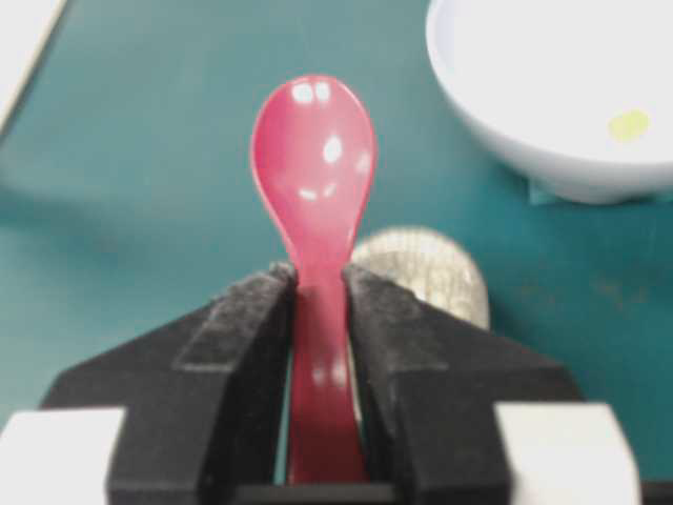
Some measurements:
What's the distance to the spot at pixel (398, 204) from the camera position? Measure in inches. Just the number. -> 12.6
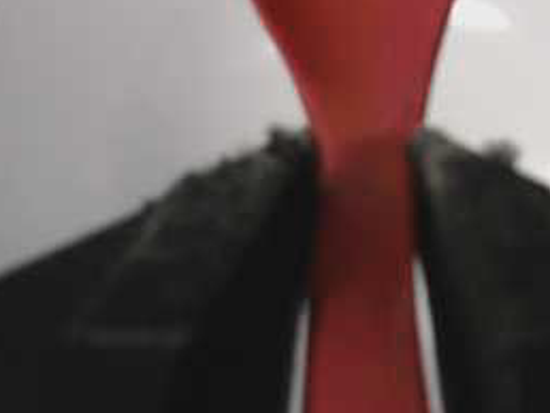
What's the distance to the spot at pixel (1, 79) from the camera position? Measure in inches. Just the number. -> 10.5
